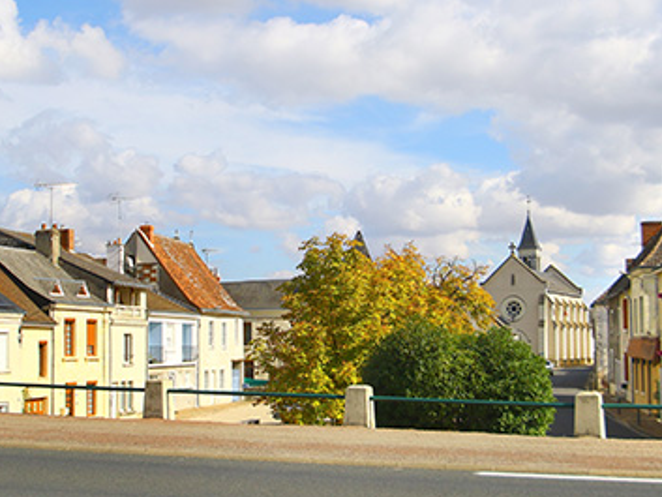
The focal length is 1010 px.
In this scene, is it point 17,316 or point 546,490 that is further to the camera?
point 17,316

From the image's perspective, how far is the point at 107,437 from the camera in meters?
16.2

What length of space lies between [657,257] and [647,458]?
30.0 m

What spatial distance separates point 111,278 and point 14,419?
93.7 feet

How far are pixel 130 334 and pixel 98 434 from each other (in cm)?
3318

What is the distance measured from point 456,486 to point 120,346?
3801 centimetres

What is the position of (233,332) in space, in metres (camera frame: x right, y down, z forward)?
(-6.15, 5.33, 64.17)

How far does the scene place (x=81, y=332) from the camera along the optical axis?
44.5 metres

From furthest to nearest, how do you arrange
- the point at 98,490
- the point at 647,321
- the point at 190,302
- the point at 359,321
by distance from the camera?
the point at 190,302
the point at 647,321
the point at 359,321
the point at 98,490

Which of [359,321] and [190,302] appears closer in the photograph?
[359,321]

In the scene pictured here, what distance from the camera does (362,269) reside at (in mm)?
36076

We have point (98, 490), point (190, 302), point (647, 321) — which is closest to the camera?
point (98, 490)

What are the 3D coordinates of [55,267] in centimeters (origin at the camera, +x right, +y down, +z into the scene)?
(-1276, 87, 4724)

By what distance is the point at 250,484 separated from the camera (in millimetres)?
11696

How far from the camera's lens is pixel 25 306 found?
41.3 m

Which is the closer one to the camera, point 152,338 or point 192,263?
point 152,338

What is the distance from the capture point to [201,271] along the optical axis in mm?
65603

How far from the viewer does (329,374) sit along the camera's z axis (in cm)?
3332

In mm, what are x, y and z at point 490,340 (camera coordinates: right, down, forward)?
(4048, 2334, 25623)

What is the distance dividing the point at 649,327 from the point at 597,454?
1258 inches

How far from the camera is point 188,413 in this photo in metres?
52.0

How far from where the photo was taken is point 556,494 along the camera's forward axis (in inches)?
441

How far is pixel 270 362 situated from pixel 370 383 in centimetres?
983
